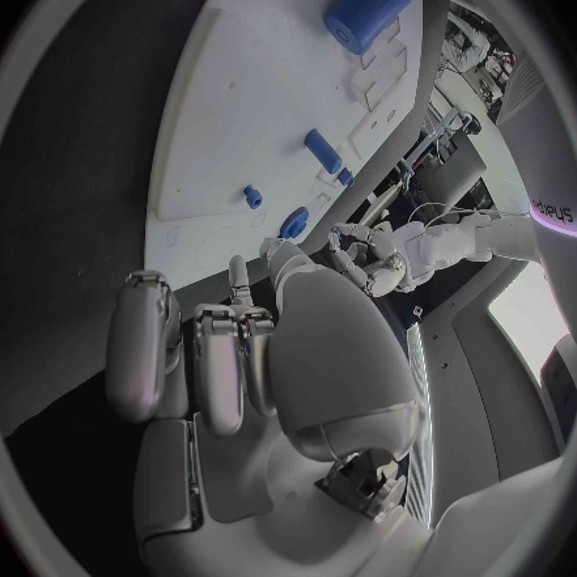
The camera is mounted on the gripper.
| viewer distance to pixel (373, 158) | 0.349 metres |
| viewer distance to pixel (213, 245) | 0.183 metres |
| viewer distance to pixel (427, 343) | 2.601 metres |
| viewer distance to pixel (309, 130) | 0.133 metres |
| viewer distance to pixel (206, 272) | 0.213 metres |
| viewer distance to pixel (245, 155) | 0.108 metres |
